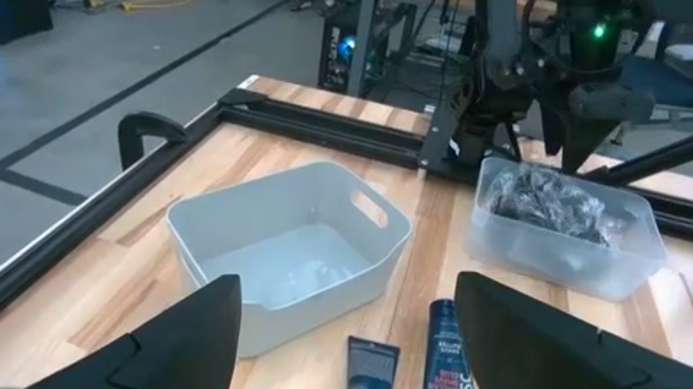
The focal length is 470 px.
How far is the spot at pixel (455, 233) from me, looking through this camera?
Approximately 568 mm
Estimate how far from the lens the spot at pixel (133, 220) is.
Approximately 507 mm
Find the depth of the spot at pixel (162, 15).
Approximately 3746 mm
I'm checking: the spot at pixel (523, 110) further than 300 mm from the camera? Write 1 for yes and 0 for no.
1
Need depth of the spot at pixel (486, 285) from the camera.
Approximately 99 mm
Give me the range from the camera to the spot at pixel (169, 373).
Approximately 63 mm
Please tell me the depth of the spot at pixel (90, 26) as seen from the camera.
Approximately 3385 mm
